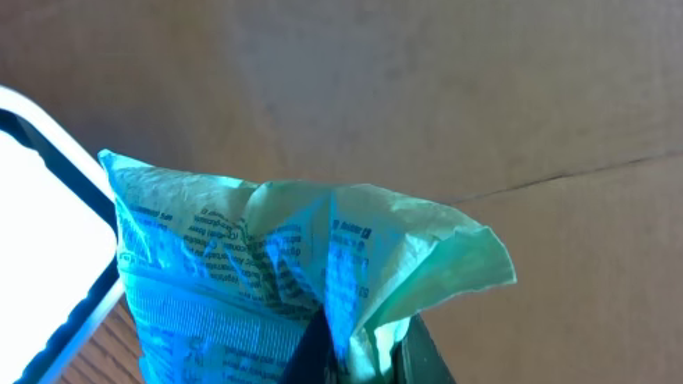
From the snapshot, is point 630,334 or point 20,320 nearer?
point 20,320

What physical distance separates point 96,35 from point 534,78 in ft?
0.652

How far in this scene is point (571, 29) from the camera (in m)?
0.171

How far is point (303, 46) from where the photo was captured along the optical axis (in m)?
0.199

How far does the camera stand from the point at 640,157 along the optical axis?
18.9 cm

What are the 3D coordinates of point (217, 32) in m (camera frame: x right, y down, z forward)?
(-0.055, -0.072, 0.202)

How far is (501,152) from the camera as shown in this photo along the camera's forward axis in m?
0.202

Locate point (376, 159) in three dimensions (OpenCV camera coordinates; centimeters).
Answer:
(1.7, -1.6, 21.9)

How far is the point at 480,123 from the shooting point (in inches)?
7.81

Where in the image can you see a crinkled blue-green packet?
(248, 269)

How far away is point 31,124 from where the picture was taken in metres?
0.142

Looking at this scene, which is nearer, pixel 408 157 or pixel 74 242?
pixel 74 242

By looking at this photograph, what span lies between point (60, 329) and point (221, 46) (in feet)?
0.418

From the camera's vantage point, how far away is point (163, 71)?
21.6 cm

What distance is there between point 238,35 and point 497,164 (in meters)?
0.132

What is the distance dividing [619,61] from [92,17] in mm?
231

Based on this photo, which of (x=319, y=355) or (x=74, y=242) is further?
(x=74, y=242)

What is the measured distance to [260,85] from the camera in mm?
211
